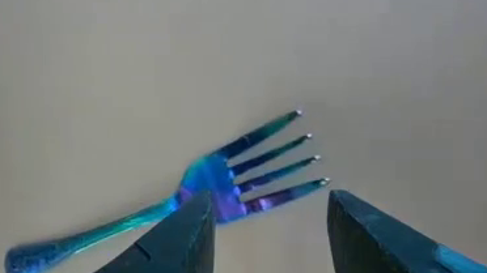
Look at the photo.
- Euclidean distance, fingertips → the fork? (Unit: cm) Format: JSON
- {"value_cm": 6}
